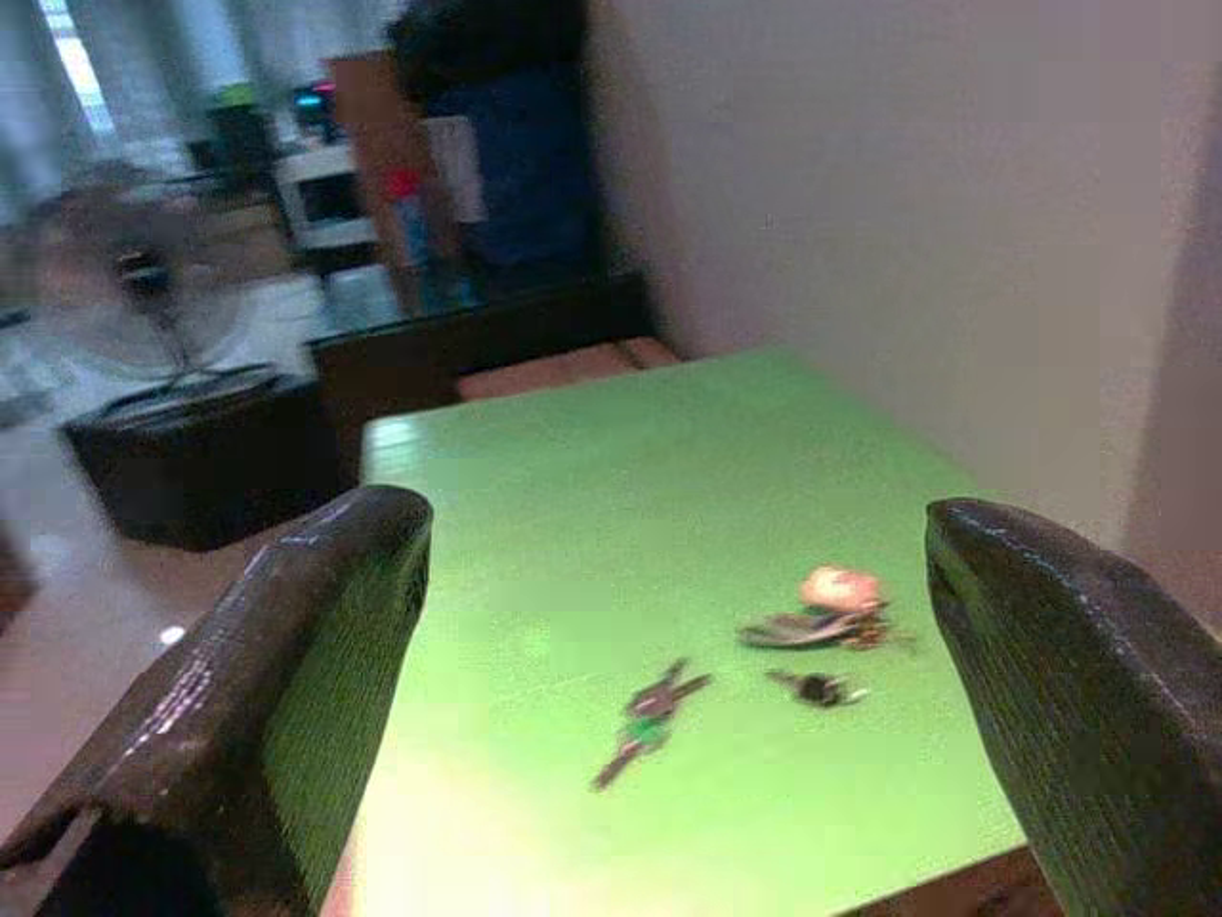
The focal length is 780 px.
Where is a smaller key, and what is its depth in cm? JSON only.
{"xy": [816, 688], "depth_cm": 40.4}
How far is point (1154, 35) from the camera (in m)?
0.366
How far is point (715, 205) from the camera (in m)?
0.901
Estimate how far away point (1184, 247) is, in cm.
37.7
